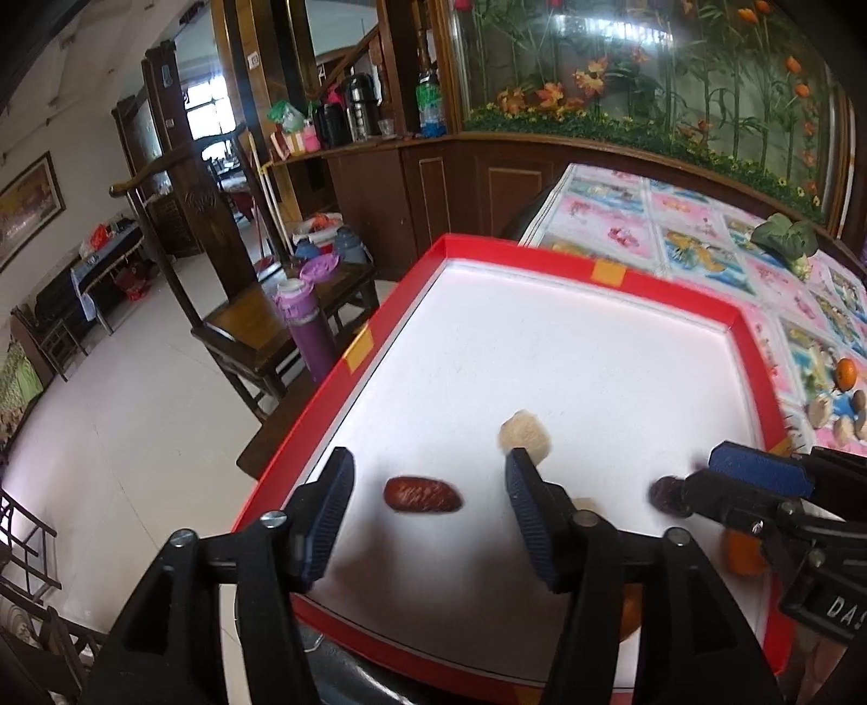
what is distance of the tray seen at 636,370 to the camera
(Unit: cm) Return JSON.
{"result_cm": 18.0}

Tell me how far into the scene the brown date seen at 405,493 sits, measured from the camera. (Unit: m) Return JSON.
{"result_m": 0.130}

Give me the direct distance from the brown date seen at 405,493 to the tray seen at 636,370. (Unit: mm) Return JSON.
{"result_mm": 156}

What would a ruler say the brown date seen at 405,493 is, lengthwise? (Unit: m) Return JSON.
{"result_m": 0.031}

